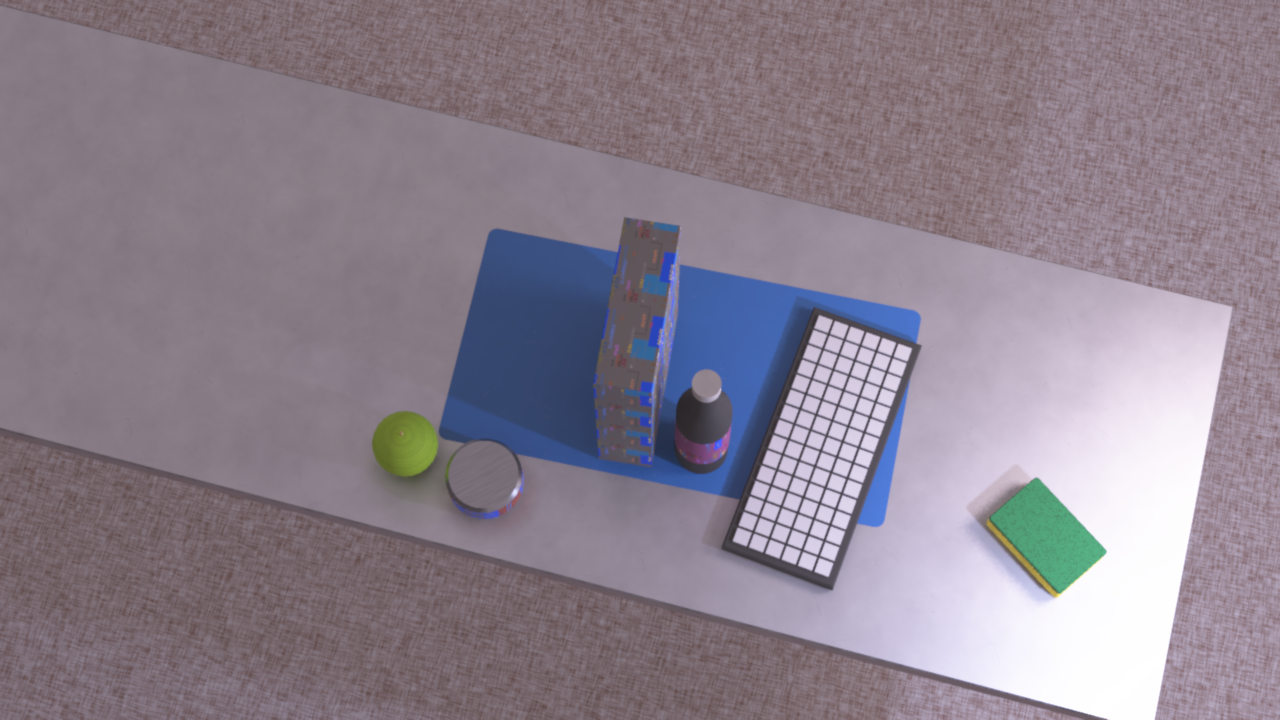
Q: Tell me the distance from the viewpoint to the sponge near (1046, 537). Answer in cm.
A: 235
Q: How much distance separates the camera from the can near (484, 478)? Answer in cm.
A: 236
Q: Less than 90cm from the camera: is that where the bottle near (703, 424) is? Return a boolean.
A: False
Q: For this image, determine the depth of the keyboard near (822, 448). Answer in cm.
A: 240
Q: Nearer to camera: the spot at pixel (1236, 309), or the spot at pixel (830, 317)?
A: spot at pixel (830, 317)
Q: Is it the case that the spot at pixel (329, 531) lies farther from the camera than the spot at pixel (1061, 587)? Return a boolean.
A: True
